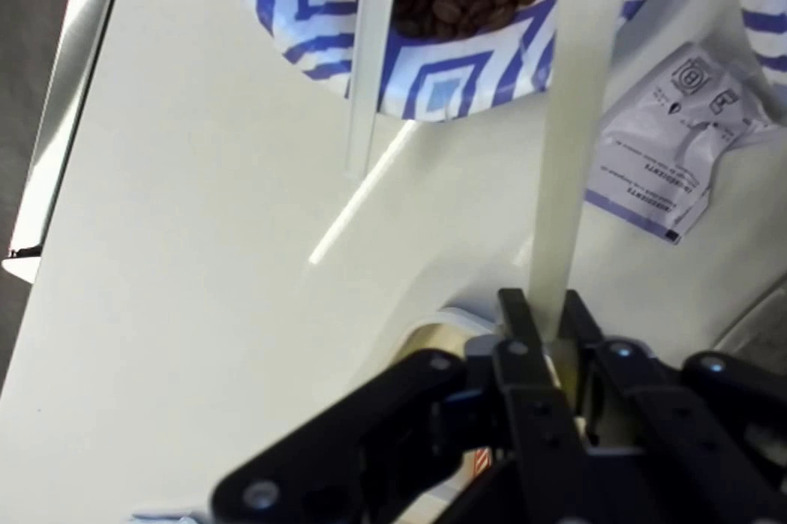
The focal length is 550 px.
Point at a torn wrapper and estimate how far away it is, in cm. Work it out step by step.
Location: (665, 142)
Endpoints: (610, 213), (731, 73)
Size in pixels = sqrt((731 - 610)**2 + (213 - 73)**2) = 185 px
Physical size ~ 7.1 cm
Depth = focal length * physical size / size in pixels = 550 * 7.1 / 185 = 21.1 cm
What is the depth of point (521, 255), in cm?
27.1
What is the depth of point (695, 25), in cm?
20.2
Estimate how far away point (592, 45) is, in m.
0.121
